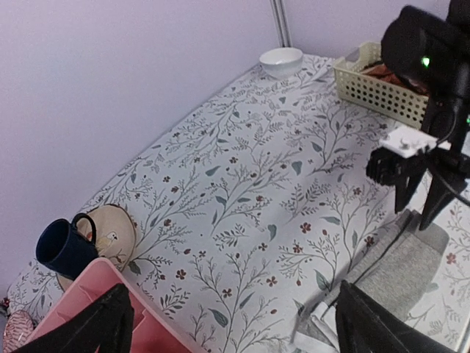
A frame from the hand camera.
(1) Suppose a fan blew on the wooden coaster at pixel (114, 232) from the side that faces away from the centre of the picture. Which way would it get pushed, left or right?
Solution: right
(2) In a 180-degree rotated copy of this photo, is the gripper to the right of the underwear at pixel (400, 268)?
Solution: yes
